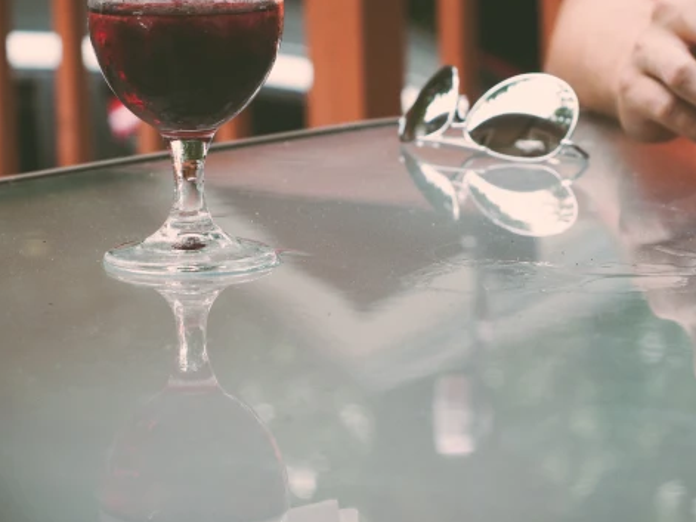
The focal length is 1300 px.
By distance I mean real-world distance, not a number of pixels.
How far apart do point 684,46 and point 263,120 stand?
2.15 meters

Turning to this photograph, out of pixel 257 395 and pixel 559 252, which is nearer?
pixel 257 395

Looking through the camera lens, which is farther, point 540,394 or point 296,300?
point 296,300

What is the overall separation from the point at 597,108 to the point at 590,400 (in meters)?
1.06

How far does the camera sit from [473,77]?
2537 millimetres

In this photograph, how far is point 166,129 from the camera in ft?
2.93

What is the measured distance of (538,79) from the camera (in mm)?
1274

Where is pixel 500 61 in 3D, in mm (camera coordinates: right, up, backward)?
(378, 495, -3219)

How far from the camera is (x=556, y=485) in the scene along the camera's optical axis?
454mm

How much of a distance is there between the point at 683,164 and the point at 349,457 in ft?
2.59

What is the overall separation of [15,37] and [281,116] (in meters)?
0.67

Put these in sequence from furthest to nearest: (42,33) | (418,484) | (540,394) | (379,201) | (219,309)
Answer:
1. (42,33)
2. (379,201)
3. (219,309)
4. (540,394)
5. (418,484)

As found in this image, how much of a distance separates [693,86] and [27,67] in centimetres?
237

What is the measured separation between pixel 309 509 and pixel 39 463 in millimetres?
117

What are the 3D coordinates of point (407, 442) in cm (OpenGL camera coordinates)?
(2, -7, -50)

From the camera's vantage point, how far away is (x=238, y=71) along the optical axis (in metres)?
0.85

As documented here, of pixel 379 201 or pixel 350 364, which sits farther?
pixel 379 201

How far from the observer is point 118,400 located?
57 centimetres

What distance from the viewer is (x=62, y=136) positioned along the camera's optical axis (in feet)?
9.34

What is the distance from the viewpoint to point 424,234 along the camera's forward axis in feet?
3.00

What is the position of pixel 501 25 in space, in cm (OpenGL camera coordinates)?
(38, 59, -324)

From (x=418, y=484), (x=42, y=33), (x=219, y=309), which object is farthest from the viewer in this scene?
(x=42, y=33)

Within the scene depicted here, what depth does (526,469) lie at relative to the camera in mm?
473
